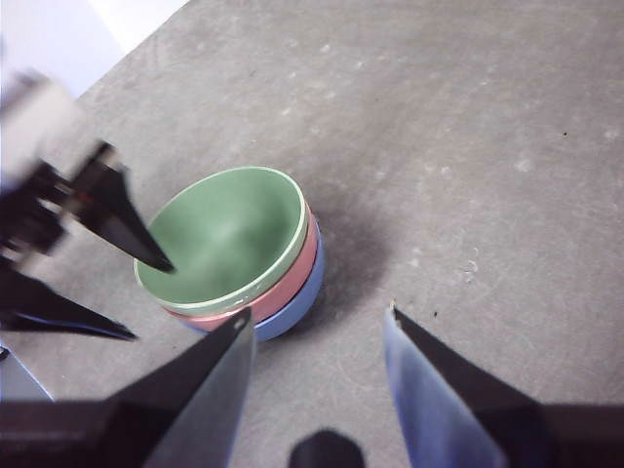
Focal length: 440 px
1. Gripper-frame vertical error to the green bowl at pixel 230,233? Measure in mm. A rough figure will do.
88 mm down
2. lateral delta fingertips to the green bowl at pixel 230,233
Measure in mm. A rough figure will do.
89 mm to the left
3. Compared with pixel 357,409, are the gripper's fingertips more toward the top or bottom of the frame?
top
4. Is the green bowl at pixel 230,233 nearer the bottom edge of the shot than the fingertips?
no
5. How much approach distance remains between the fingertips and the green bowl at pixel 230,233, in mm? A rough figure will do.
294 mm
